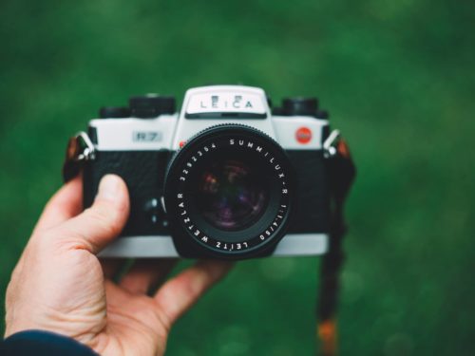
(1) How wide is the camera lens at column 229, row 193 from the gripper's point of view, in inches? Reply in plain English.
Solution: Something like 2.8 inches.
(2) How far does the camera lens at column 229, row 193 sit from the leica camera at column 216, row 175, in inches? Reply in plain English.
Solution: ~0.6 inches
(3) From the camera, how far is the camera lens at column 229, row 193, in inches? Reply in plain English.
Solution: 18.5 inches or so.
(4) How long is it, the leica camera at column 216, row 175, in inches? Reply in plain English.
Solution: Approximately 5.3 inches.
